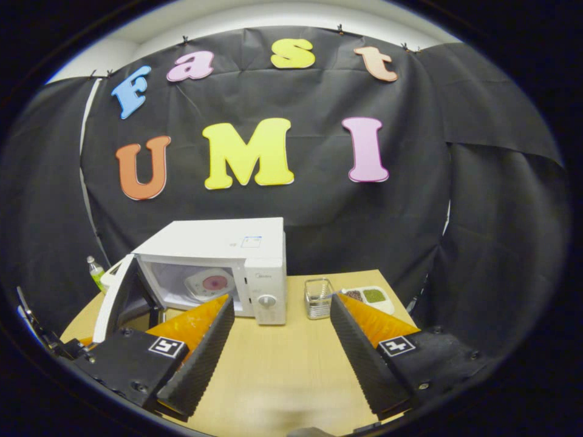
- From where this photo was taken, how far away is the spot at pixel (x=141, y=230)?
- 0.713 m or so.
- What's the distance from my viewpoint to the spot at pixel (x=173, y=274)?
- 0.563 m, roughly.
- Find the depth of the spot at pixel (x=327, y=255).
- Roughly 0.823 m.
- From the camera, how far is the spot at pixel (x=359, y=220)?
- 0.776 m or so.
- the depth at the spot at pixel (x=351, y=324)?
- 0.092 m or so.
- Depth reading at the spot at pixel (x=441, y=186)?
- 0.709 m.
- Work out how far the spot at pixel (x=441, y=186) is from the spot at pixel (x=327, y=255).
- Just about 0.667 m.
